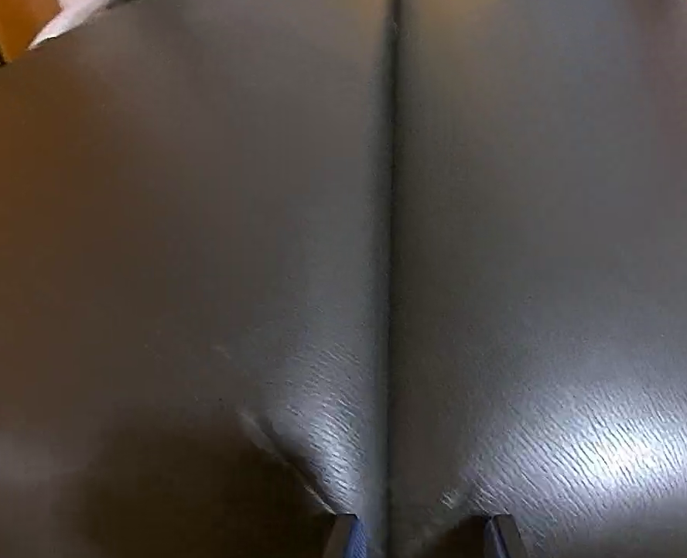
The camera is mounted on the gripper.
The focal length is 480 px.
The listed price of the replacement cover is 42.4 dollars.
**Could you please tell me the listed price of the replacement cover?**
42.4 dollars

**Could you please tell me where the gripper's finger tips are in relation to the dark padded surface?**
The gripper's finger tips are right over the dark padded surface, on either side of its seam.

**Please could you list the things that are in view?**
Dark leather-like padded surface, two gripper finger tips

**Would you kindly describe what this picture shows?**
The picture shows a close view of a shiny, dark, leather-like padded surface with a seam running down it and the tips of a gripper at the bottom edge.

**Please tell me the depth of the point at (x=399, y=202) as seen from the camera. Roughly is fine.**
7 in

**What's the depth to the black padded bench near (x=589, y=207)? Roughly is fine.**
6 in

